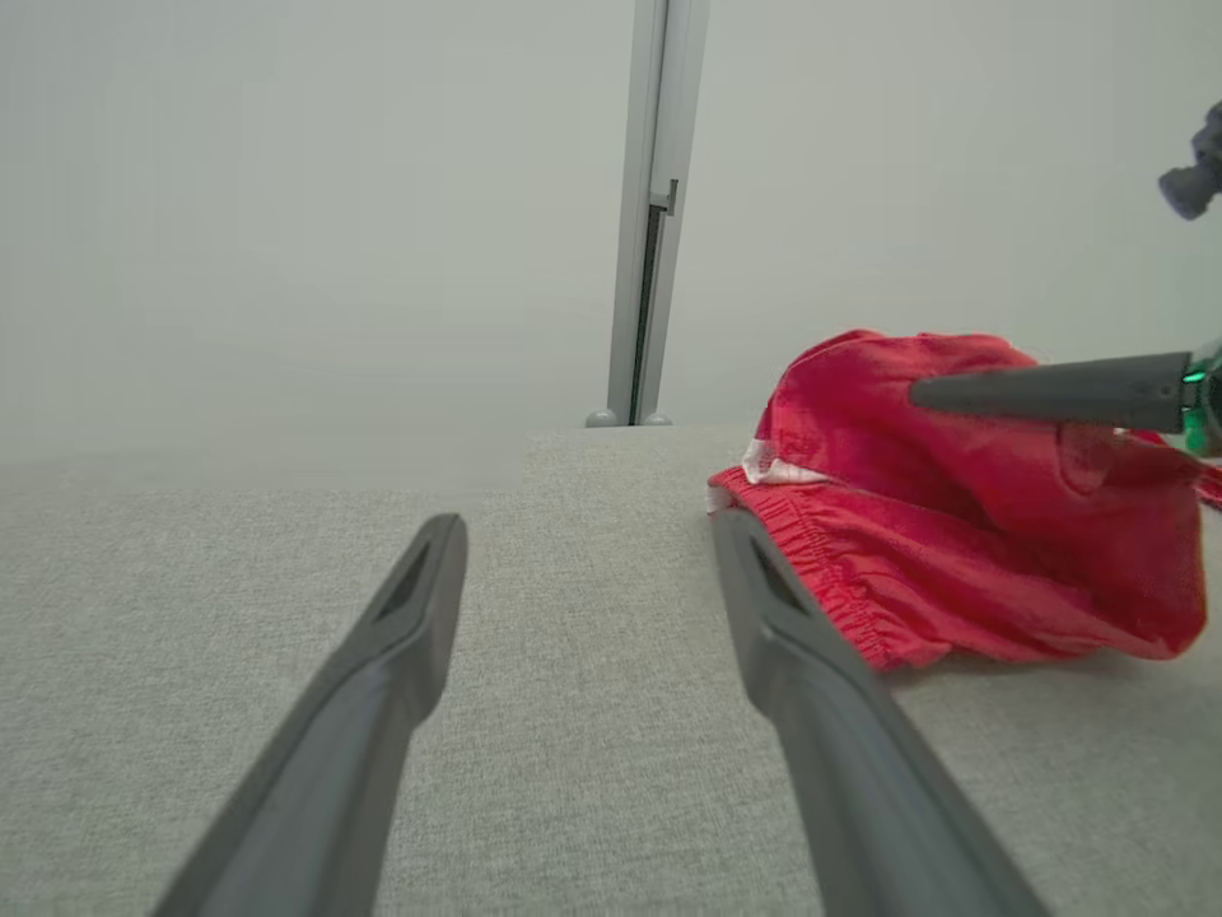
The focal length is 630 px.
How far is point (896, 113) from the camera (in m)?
0.646
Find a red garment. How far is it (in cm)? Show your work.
Position in the image: (987, 536)
Endpoints: (950, 337), (961, 649)
Size in pixels = sqrt((961 - 950)^2 + (649 - 337)^2) = 312 px
True size ≈ 12.0 cm
Distance from the camera = focal length * true size / size in pixels = 630 * 12.0 / 312 = 24.2 cm
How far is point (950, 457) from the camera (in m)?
0.239
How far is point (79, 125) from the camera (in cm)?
53.7
